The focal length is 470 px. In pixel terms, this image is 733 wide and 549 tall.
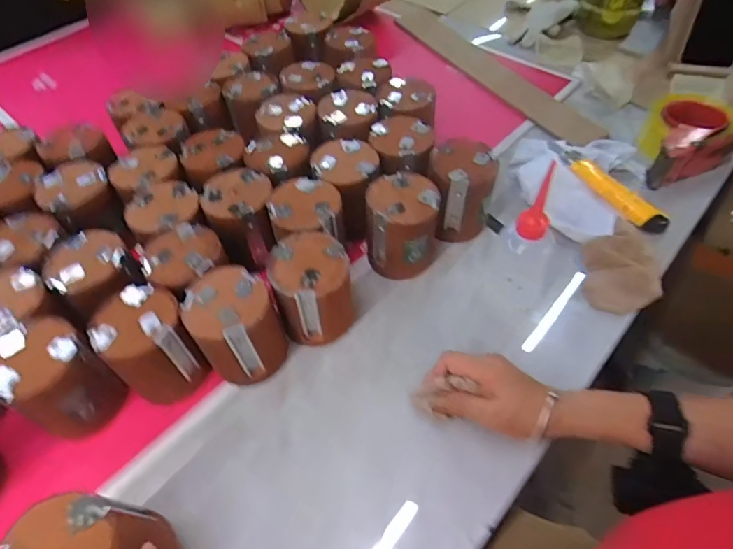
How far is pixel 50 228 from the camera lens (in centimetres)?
49.9

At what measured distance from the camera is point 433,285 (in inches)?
22.06

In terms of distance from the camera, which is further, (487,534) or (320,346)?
(320,346)

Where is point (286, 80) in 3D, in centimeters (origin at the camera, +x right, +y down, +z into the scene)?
(-11.4, -27.5, 66.5)

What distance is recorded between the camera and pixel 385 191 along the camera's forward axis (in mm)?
517

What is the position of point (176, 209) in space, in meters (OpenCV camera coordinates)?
(-0.208, -0.071, 0.512)

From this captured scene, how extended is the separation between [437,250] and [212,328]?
0.956 ft

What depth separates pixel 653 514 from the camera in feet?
0.959

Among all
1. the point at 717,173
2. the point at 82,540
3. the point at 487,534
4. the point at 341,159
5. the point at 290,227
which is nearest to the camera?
the point at 82,540

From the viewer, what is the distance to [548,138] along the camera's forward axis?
0.717 metres

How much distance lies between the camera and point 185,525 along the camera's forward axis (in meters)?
0.408

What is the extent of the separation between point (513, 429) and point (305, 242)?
10.17 inches

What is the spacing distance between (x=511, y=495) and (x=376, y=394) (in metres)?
0.159

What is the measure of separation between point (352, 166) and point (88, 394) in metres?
0.360

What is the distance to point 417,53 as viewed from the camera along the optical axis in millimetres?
966

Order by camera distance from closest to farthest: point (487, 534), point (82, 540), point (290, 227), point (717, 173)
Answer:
1. point (82, 540)
2. point (487, 534)
3. point (290, 227)
4. point (717, 173)

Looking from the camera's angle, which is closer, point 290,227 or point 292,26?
point 290,227

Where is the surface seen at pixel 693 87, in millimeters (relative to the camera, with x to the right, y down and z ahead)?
(565, -324, 816)

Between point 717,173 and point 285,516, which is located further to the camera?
point 717,173

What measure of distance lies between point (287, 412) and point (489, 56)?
2.488 ft

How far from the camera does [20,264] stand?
1.538ft

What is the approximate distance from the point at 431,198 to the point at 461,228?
102mm

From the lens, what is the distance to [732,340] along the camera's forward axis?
0.813 meters
